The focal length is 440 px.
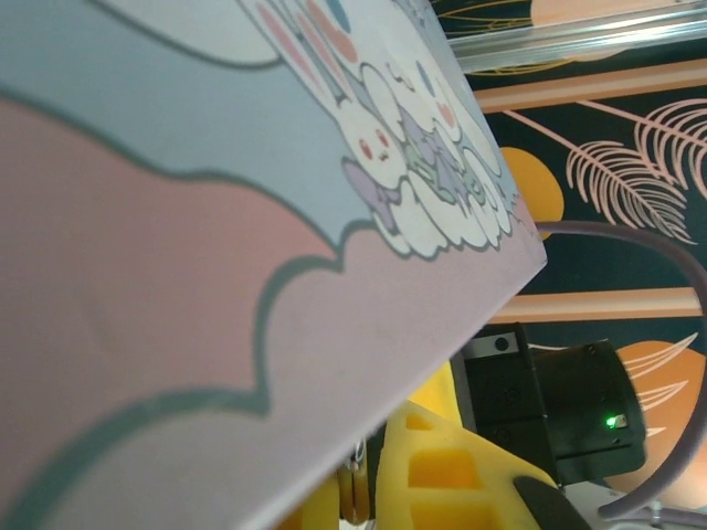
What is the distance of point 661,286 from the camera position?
63.9 cm

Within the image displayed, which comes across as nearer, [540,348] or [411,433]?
[411,433]

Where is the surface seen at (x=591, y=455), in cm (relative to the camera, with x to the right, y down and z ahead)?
(12.7, 9.9, 22.8)

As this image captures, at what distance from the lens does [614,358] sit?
232 mm

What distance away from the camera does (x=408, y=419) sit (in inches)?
3.28

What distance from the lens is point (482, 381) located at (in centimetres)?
18.8

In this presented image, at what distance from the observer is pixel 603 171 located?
2.227 ft

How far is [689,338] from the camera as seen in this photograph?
24.49 inches

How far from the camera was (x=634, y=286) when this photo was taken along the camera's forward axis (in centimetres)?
64.7

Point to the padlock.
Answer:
(354, 494)

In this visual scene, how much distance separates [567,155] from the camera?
694 mm

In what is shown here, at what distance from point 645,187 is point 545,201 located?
0.15 metres

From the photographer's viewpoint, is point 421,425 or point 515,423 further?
point 515,423

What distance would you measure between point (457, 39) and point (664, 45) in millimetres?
320

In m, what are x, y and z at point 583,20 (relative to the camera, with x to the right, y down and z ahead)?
(0.367, -0.390, 0.682)

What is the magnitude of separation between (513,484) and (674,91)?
0.83 metres

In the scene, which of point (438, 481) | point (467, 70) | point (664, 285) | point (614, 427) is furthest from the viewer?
point (467, 70)
